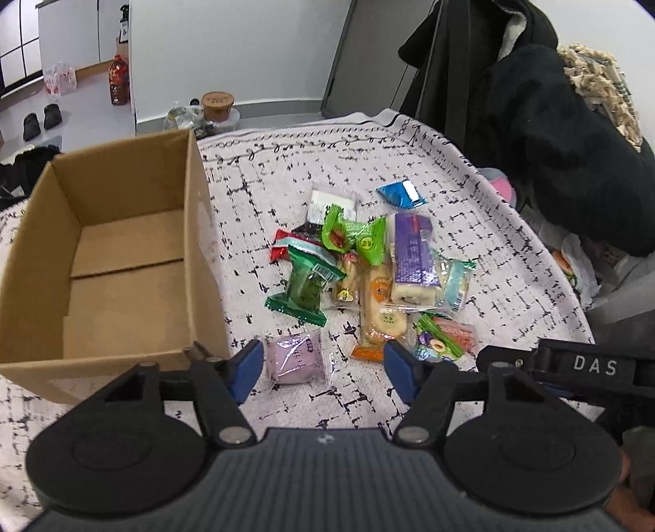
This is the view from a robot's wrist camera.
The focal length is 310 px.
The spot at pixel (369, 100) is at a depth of 1.135m.
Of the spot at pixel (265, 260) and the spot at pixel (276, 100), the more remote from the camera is the spot at pixel (276, 100).
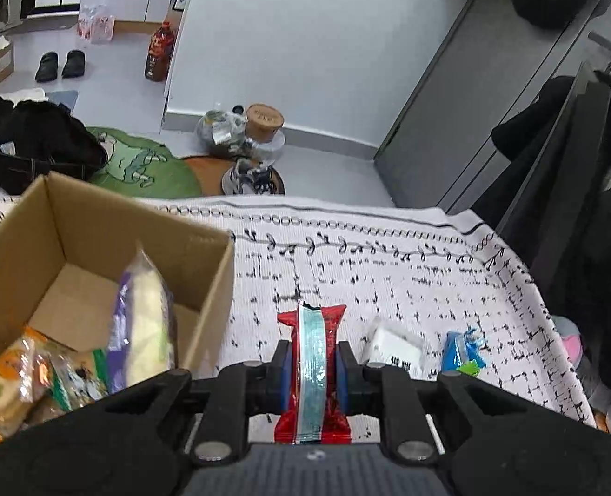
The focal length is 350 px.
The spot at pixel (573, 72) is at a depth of 0.642m.
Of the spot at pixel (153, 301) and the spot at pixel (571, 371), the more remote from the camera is the spot at pixel (571, 371).
